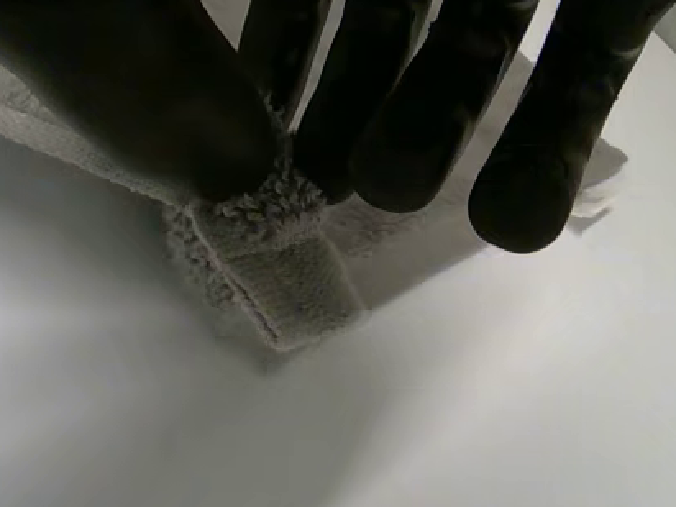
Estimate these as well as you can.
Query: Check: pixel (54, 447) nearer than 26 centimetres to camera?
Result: Yes
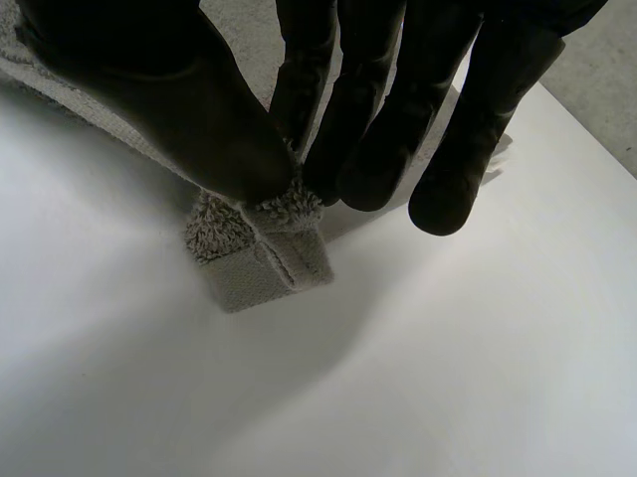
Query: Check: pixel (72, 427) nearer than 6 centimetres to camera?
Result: No
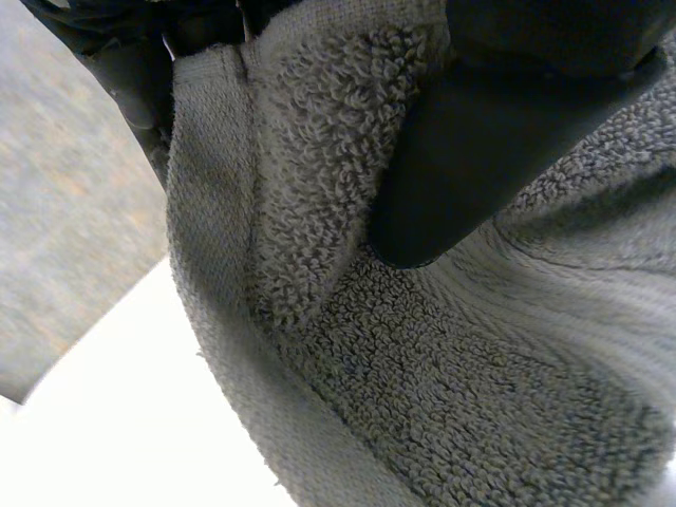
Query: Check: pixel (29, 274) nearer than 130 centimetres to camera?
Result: Yes
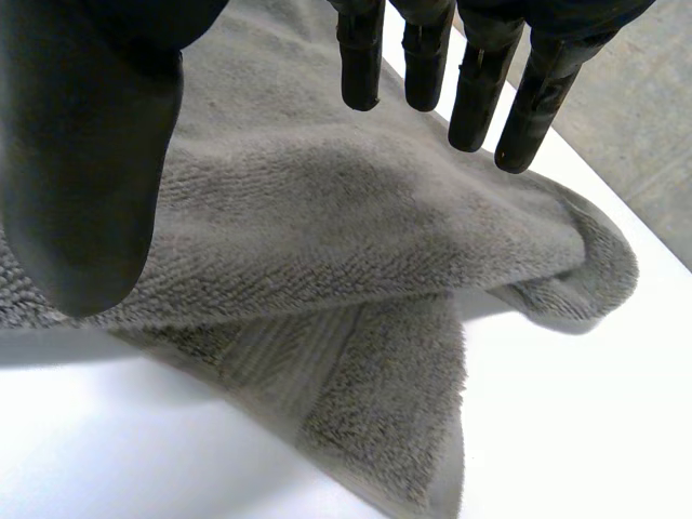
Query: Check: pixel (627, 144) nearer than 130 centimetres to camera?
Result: Yes
